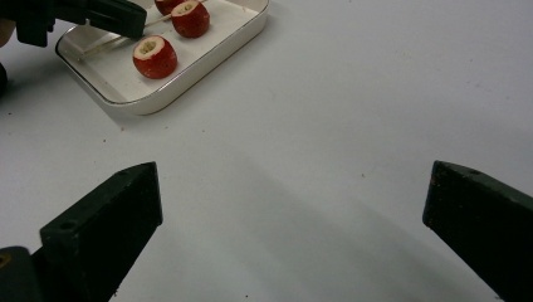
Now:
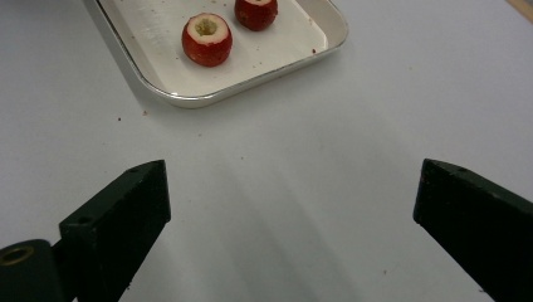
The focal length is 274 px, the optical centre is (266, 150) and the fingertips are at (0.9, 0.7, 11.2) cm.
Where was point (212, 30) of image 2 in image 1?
[152, 46]
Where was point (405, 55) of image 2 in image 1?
out of view
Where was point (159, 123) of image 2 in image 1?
[133, 133]
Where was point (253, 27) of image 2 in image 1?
[192, 34]
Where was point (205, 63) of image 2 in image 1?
[158, 74]
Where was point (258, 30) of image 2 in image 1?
[200, 35]
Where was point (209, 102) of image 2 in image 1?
[168, 101]
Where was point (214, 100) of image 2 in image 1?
[167, 95]
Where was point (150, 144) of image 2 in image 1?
[129, 150]
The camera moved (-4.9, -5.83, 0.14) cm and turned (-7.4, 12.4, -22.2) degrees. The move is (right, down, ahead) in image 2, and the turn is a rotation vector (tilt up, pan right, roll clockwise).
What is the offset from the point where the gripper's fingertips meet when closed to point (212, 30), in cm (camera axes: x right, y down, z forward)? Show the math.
In image 1: (152, 46)
Lens distortion: small
Corrected for the turn = (152, 46) rotated by (7.4, -12.4, 22.2) degrees = (131, -67)
Parallax in y = -67 - 30 = -97 px
Pixels from centre = -67 - 150 = -217 px
Depth = (focal length * move down - pixels from centre * move ahead) / parallax = (274 * (-5.83) - (-217) * 0.14) / (-97) = (-1597.42 - (-30.38)) / (-97) = -1567.04 / (-97) = 16.2 cm
Right of the camera = (x - centre x) * depth / focal length = (212 - 266) * 16.2 / 274 = -3.2 cm
Down from the camera = (y - centre y) * depth / focal length = (30 - 150) * 16.2 / 274 = -7.1 cm
From the fingertips = (right, down, depth) - fingertips = (-3.2, -7.1, 16.2) - (0.9, 0.7, 11.2) = (-4.1, -7.8, 5.0) cm
Between the fingers? no
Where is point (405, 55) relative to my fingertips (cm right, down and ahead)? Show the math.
In image 1: out of view, so can't triangulate
Depth by eye: about 22.7 cm
Right of the camera = (x - centre x) * depth / focal length = (405 - 266) * 22.7 / 274 = 11.5 cm
Down from the camera = (y - centre y) * depth / focal length = (55 - 150) * 22.7 / 274 = -7.9 cm
From the fingertips = (right, down, depth) - fingertips = (11.5, -7.9, 22.7) - (0.9, 0.7, 11.2) = (10.6, -8.6, 11.5) cm
Between the fingers? no
